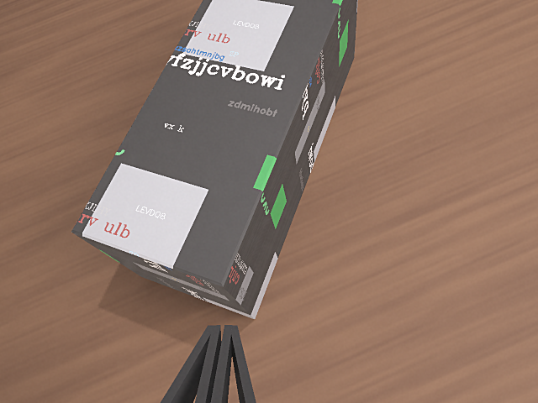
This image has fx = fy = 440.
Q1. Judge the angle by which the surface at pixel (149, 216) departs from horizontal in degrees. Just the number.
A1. 0

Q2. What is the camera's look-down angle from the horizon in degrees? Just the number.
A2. 65

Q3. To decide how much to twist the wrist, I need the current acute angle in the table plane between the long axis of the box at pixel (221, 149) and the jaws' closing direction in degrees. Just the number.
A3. 69

